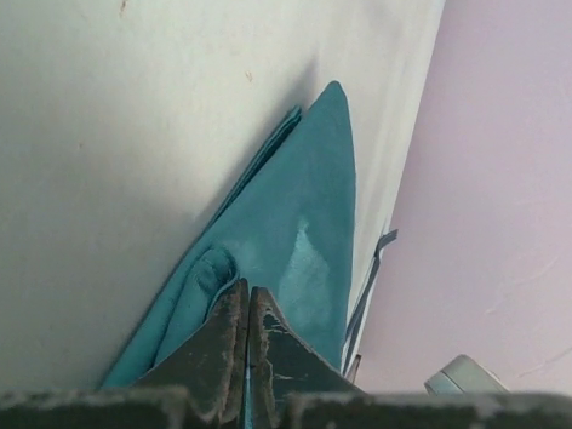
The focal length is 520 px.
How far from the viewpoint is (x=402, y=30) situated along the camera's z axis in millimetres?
387

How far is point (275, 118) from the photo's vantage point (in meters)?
0.170

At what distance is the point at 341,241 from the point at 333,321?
4.2cm

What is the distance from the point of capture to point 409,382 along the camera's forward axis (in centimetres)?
80.7

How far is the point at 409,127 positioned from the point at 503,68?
170 millimetres

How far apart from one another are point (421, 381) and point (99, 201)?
0.791m

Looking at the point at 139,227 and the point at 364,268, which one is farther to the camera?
the point at 364,268

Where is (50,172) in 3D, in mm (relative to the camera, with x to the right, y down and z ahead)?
(-36, -6, 77)

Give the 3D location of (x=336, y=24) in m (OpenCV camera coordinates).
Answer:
(0.020, -0.075, 0.211)

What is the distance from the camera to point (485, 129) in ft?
2.312

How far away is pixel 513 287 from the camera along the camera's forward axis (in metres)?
0.730

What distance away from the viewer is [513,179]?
70.4 cm

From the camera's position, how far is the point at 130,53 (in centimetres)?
8.9

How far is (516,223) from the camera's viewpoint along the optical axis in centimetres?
71.3

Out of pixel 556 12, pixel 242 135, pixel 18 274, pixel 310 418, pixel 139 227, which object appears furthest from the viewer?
pixel 556 12

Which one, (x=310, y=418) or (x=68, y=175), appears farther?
(x=68, y=175)

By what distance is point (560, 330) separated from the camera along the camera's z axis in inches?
28.32

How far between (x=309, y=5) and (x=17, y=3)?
0.125 m

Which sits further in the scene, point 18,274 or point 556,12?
point 556,12

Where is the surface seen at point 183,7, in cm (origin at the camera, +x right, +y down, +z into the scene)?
(-2.0, -4.0, 10.2)

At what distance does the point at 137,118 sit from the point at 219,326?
0.044m

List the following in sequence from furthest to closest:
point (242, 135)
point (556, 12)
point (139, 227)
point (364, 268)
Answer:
1. point (556, 12)
2. point (364, 268)
3. point (242, 135)
4. point (139, 227)

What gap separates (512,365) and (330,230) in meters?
0.648
